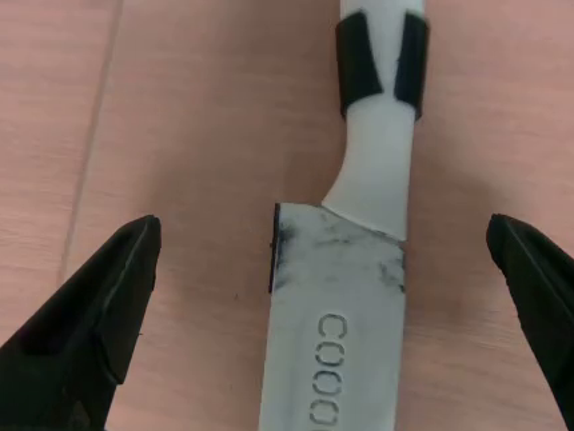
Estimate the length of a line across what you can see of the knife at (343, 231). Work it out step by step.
Actual span: about 4.5 cm
Endpoints: (274, 226), (405, 237)
Apparent span = sqrt((405 - 274)^2 + (237 - 226)^2) = 131 px
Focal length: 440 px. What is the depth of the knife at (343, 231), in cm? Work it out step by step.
Depth = focal length * actual span / apparent span = 440 * 4.5 / 131 = 15.1 cm
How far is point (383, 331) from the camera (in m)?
0.146
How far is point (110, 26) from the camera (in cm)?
19.8
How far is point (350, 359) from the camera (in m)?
0.145
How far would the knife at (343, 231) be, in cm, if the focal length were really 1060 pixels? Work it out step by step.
Depth = focal length * actual span / apparent span = 1060 * 4.5 / 131 = 36.4 cm
